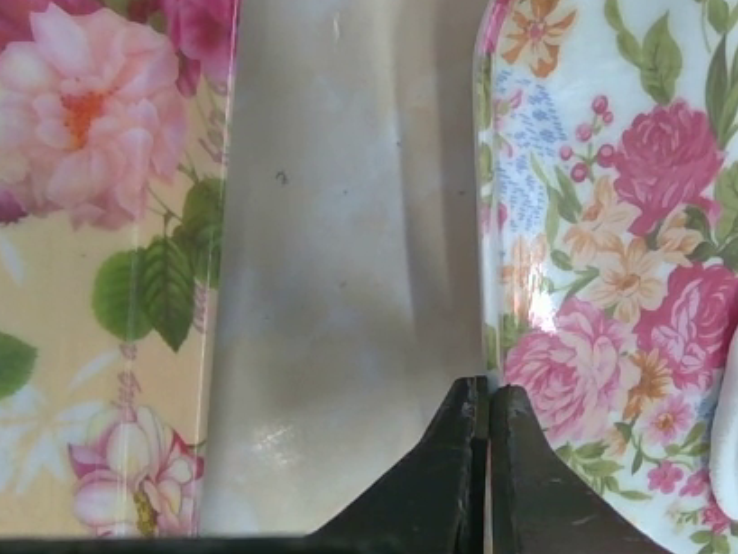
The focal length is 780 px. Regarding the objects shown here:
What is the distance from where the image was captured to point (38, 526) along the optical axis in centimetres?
14.3

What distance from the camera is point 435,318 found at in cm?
15.5

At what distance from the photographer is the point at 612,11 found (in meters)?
0.14

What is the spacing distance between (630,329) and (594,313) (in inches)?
0.42

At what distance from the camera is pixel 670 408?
0.17 meters

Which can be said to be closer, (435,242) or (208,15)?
(208,15)

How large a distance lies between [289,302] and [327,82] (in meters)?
0.04

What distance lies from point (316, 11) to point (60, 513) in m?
0.10

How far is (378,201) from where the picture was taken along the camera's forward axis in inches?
5.68

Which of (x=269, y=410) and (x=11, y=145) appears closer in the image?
(x=11, y=145)

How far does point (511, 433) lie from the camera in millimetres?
110

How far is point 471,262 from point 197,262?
5.4 centimetres

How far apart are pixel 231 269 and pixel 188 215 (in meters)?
0.02

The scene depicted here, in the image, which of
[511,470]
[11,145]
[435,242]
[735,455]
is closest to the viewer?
[511,470]

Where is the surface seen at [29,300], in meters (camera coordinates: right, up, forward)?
(-0.052, -0.004, 0.131)

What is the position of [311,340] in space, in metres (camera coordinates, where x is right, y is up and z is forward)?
(-0.010, -0.012, 0.149)

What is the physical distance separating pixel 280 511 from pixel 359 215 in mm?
62

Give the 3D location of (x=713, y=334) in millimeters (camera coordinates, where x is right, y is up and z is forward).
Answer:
(80, -13, 171)

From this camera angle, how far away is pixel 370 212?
14.4 cm

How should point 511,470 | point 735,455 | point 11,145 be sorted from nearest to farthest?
point 511,470 → point 11,145 → point 735,455

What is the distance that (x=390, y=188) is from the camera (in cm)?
14.4

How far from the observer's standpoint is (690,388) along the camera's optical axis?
17.4 cm

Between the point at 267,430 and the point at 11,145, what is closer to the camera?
the point at 11,145
